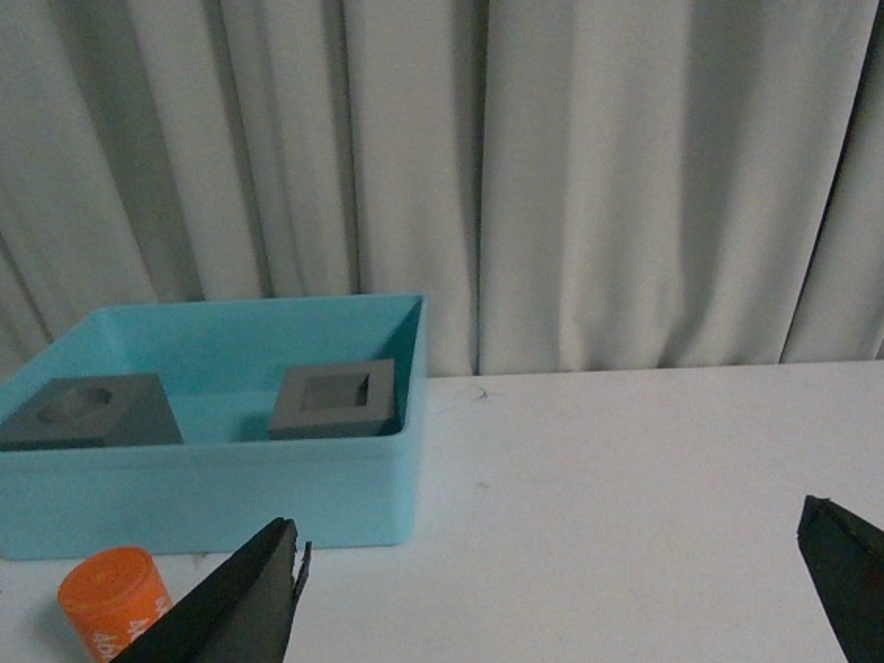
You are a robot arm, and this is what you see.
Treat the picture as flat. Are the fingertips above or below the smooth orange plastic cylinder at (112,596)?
Above

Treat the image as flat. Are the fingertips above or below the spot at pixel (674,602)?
Above

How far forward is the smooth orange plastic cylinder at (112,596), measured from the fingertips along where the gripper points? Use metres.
0.143 metres

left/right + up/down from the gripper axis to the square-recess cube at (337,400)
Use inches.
Left: 4.4 inches, down: 7.2 inches

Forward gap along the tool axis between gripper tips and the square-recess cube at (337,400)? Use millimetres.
333 millimetres

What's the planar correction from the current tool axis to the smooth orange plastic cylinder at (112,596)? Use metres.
Left: 0.193 metres, down: 0.183 metres

